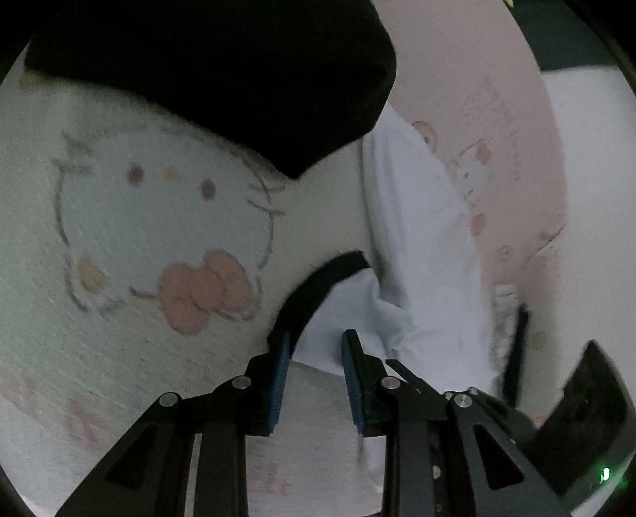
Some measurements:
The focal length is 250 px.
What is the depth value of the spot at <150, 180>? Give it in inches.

That's 4.8 inches.

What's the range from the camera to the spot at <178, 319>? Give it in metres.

0.117 metres.

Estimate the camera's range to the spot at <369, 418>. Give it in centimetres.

6.8 centimetres.

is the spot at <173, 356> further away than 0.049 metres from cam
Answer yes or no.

Yes

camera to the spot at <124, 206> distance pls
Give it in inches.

It's about 4.2 inches away.

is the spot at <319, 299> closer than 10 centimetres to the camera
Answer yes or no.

No

